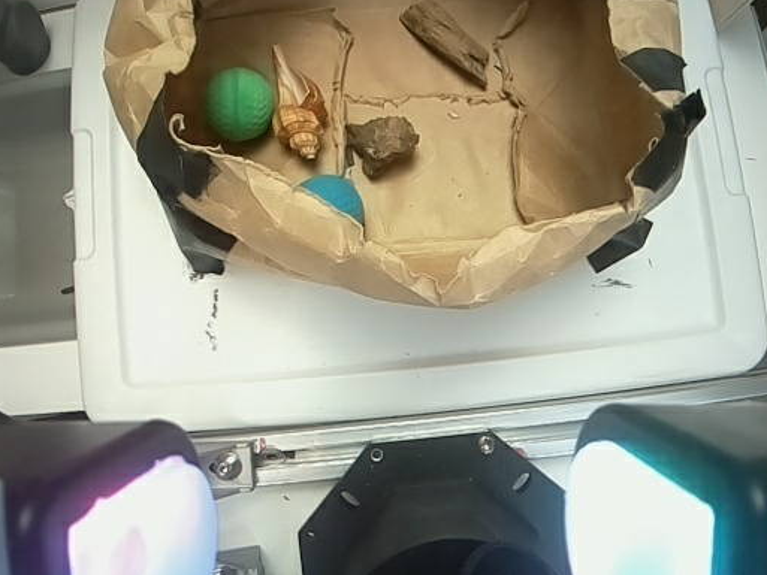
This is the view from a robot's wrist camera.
| width across the green ball at <239, 99> (cm) | 3.6 |
| real distance the green ball at <239, 99> to the brown paper bag at <533, 166> (cm) | 17.4 |
